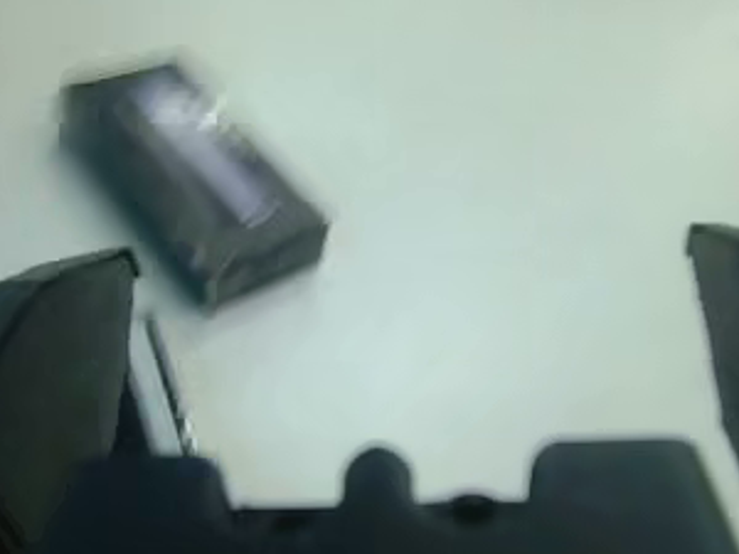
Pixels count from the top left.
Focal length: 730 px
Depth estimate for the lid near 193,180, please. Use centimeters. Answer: 28.1 centimeters
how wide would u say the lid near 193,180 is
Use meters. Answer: 0.059 meters
